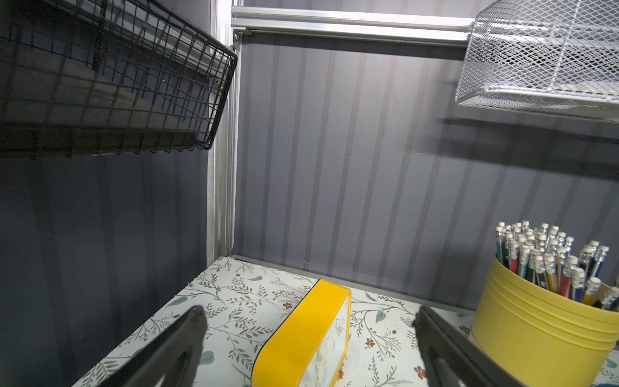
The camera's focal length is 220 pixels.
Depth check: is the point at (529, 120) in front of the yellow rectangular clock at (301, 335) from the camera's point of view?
No

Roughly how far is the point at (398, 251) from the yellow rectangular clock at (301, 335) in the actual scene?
32.8 centimetres

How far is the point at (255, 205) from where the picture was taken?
50.7 centimetres

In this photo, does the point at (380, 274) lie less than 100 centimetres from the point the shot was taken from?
Yes

